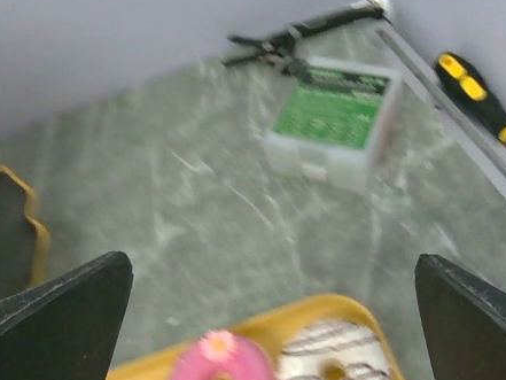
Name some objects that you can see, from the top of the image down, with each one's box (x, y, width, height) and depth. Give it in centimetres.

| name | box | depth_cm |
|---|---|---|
| black clamp | [223, 0, 163, 78] | 50.5 |
| clear plastic box | [263, 57, 140, 137] | 38.8 |

